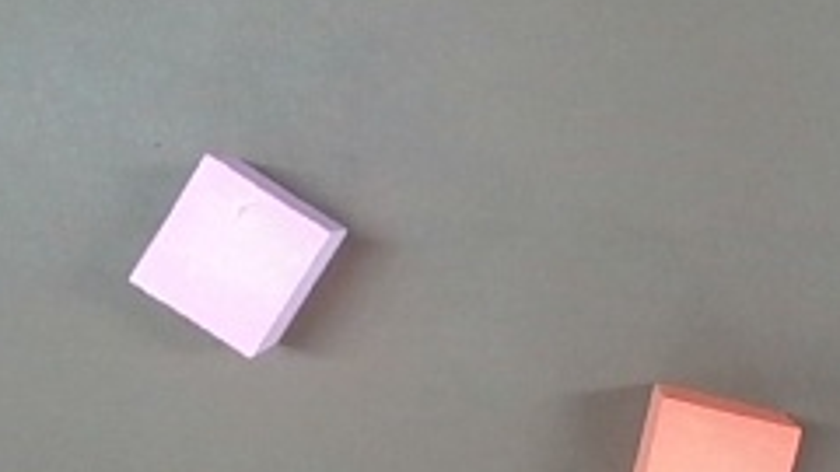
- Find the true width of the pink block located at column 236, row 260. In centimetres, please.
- 6.3 centimetres
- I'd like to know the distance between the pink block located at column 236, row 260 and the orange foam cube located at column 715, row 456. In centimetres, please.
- 21.4 centimetres
